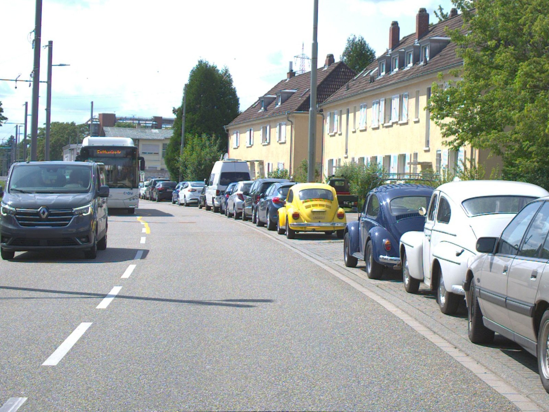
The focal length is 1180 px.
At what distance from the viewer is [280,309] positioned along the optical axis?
562 inches

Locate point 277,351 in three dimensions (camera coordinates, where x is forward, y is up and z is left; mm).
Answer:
(10747, -1314, -24)

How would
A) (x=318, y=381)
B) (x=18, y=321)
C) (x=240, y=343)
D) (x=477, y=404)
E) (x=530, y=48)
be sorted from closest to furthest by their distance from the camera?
1. (x=477, y=404)
2. (x=318, y=381)
3. (x=240, y=343)
4. (x=18, y=321)
5. (x=530, y=48)

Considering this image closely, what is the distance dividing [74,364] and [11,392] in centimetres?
143

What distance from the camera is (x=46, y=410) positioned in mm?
7928

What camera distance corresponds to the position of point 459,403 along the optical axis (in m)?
8.30

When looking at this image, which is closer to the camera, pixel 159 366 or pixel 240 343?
pixel 159 366

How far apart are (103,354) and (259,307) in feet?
13.4

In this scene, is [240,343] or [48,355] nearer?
[48,355]

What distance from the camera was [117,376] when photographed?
30.6 feet

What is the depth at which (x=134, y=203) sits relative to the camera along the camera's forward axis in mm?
51003

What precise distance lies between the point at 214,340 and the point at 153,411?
3574 millimetres

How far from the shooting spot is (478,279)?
37.0 ft

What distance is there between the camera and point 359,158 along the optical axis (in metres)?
68.4

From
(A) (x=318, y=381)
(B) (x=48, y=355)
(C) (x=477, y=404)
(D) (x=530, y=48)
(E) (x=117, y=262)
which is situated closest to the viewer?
(C) (x=477, y=404)

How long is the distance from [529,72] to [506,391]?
3228cm

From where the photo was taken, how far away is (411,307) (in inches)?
562

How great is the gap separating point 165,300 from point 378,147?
49445mm

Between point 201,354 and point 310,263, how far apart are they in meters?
11.5

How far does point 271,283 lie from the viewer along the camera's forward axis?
1772 cm

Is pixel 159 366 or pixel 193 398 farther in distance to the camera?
pixel 159 366

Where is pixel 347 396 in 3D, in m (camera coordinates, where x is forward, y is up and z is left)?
(8.46, -1.36, -0.52)

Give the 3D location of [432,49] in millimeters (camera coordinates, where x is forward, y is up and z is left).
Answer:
(57728, 7606, -7762)
